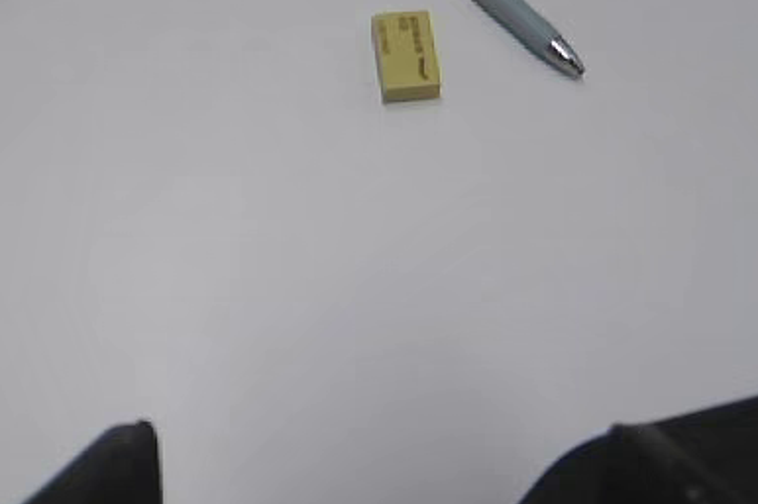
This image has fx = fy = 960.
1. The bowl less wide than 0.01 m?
no bowl in view
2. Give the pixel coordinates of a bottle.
no bottle in this image
